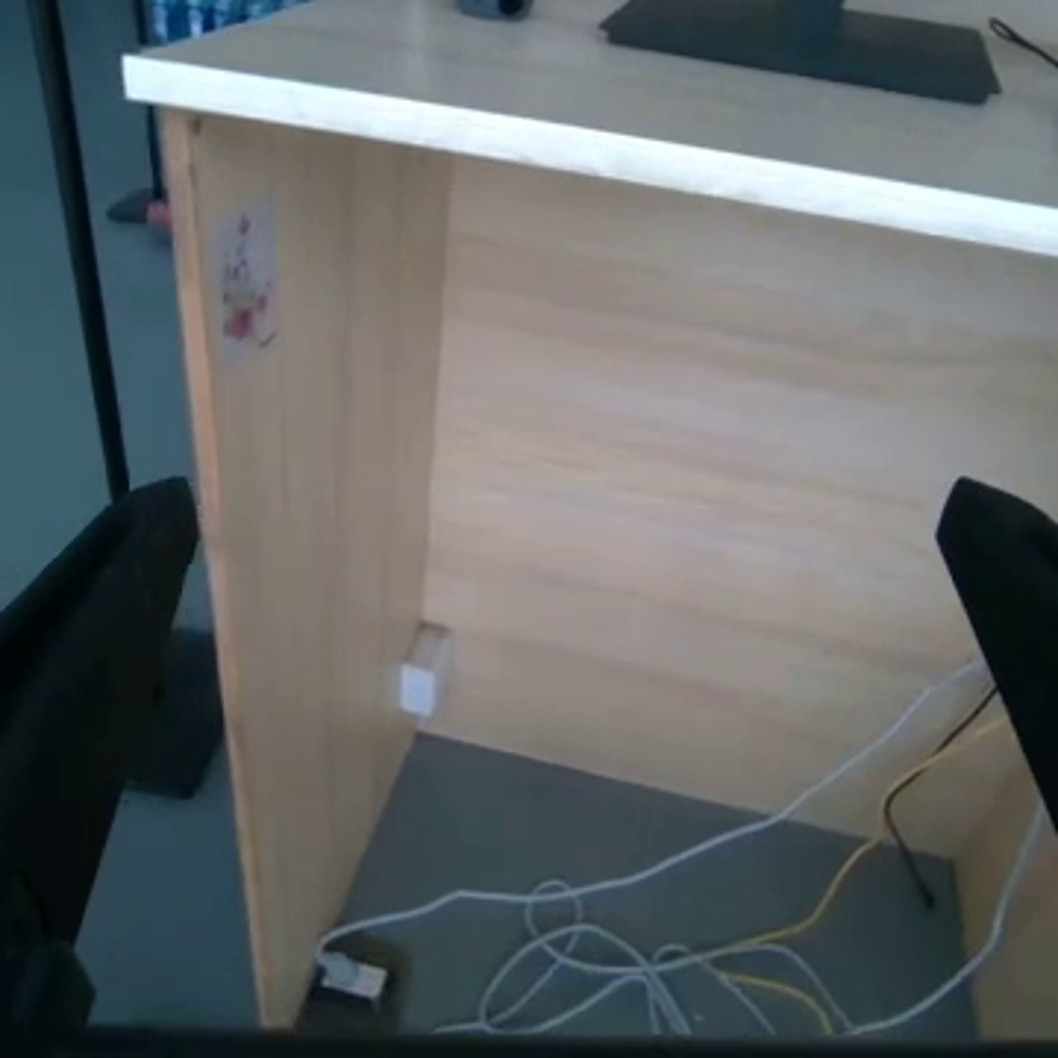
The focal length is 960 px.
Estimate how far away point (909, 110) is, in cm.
49.8
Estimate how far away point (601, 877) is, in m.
1.172
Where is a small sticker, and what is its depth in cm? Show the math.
Location: (248, 245)
Endpoints: (245, 213), (245, 351)
Apparent span = 351 - 213 = 138 px
Actual span ~ 8.2 cm
Depth = focal length * actual span / apparent span = 960 * 8.2 / 138 = 57.0 cm
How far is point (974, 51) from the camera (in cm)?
59.0
